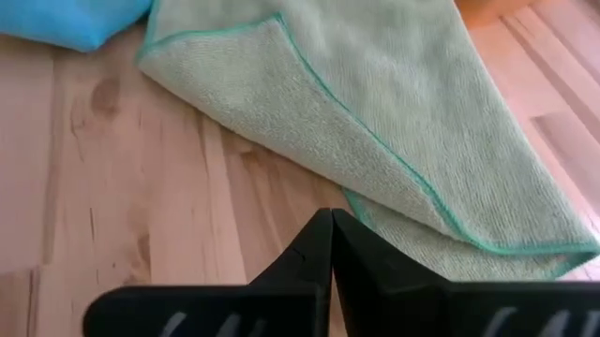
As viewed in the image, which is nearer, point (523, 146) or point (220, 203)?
point (220, 203)

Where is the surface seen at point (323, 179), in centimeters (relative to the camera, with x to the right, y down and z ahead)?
(1.2, 0.6, 18.7)

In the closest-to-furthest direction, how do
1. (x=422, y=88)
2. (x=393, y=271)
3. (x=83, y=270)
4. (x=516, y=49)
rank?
(x=393, y=271)
(x=83, y=270)
(x=422, y=88)
(x=516, y=49)

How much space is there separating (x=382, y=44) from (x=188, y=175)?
6.70 inches

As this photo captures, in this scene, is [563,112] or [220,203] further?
[563,112]

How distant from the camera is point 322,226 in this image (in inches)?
3.45

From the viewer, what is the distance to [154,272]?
0.494 feet

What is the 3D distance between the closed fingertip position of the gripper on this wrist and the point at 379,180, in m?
0.071

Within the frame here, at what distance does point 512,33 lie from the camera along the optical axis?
0.917 feet

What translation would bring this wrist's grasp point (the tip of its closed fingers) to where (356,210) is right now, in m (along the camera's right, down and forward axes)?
(0.020, 0.005, 0.069)

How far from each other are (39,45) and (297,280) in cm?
25.8

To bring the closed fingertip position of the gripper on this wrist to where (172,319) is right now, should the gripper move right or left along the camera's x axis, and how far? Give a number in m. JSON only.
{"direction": "left", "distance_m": 0.026}

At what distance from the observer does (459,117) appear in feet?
0.680

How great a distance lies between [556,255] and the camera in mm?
170

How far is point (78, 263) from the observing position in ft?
0.486

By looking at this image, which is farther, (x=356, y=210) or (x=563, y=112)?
(x=563, y=112)

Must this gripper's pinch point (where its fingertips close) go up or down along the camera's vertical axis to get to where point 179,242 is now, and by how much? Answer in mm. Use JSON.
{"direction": "down", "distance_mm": 20}

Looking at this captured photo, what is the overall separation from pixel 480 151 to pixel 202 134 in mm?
179

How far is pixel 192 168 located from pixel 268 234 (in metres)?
0.060

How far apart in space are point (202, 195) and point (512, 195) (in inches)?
7.21

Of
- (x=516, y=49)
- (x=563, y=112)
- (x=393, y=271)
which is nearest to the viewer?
(x=393, y=271)

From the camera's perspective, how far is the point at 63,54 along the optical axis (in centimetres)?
20.7

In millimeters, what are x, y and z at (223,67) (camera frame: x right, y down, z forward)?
(-54, -67, 200)

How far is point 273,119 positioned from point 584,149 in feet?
0.754

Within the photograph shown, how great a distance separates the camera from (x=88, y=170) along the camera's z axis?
0.171 meters

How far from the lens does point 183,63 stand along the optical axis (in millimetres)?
197

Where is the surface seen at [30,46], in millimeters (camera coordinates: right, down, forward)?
(-189, -85, 207)
